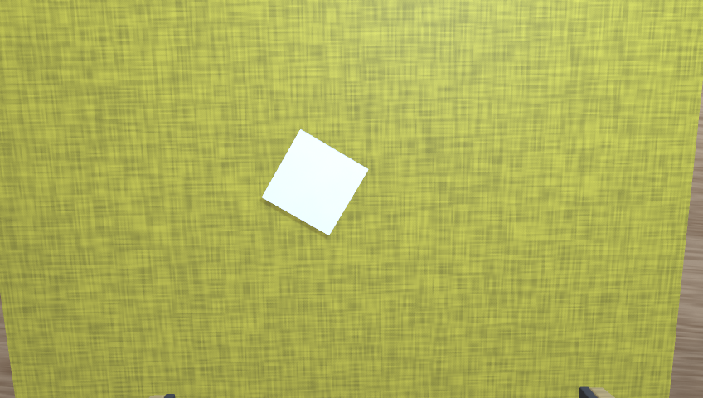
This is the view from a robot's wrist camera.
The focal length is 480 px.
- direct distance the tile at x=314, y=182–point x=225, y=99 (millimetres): 94
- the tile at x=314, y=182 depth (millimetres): 379
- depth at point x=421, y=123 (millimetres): 381
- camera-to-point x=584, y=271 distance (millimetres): 404
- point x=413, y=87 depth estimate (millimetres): 376
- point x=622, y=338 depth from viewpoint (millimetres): 415
